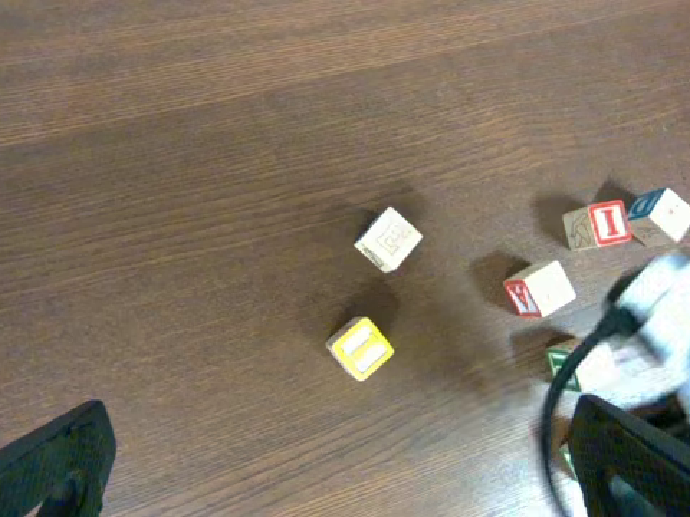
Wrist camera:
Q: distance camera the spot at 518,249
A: 0.35 m.
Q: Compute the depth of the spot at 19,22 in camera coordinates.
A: 0.31 m or so.
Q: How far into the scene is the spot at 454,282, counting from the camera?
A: About 0.34 m from the camera.
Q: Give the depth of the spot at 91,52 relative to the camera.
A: 0.32 m, roughly.
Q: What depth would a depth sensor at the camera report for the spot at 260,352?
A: I'd say 0.31 m.
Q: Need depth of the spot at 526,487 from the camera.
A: Roughly 0.33 m.
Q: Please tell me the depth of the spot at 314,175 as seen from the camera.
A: Approximately 0.33 m.
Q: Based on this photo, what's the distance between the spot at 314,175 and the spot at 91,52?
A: Estimated: 0.17 m.
